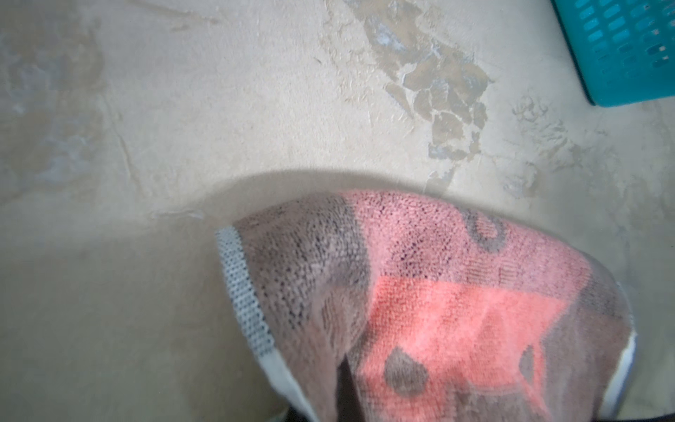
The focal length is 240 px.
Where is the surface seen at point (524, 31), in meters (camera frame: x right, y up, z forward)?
(0.175, 0.141, 0.206)

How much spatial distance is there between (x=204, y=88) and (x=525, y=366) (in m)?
0.219

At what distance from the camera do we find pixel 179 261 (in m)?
0.088

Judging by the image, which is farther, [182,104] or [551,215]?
[551,215]

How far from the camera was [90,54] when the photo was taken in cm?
8.6

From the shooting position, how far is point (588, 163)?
8.63 inches

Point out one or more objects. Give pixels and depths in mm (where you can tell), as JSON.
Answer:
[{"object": "towel", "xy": [438, 310], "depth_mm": 111}, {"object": "teal basket", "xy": [628, 55]}]

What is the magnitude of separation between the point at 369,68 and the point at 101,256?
145 mm

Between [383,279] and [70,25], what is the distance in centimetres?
14.7

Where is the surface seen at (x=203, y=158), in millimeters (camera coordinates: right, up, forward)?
(-49, 17, 95)

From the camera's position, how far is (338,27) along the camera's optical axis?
0.130 meters

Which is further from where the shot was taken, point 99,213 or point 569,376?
point 569,376

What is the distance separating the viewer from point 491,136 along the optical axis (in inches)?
6.65

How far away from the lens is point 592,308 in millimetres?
160

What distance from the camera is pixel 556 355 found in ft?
0.493

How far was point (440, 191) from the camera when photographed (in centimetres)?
14.3

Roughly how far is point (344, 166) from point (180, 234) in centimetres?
7.6

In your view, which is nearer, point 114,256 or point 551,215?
point 114,256
